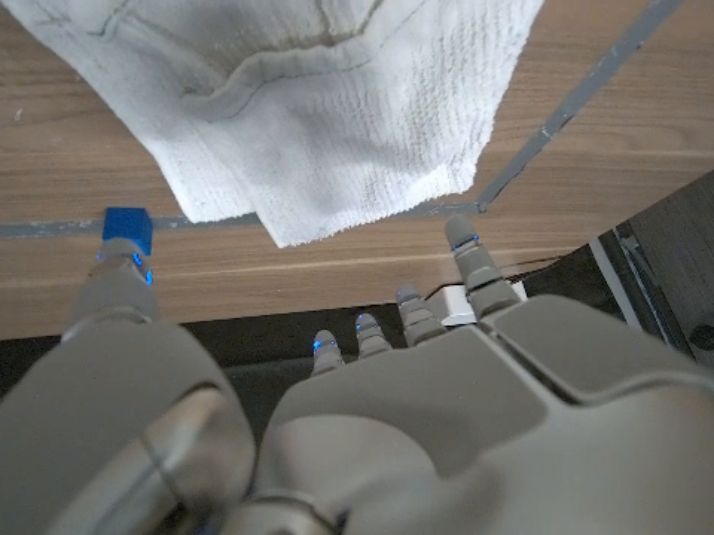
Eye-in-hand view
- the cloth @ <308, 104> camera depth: 18.8cm
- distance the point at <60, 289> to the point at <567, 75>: 46.3cm
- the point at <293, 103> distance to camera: 18.6cm
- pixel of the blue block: <125, 228>
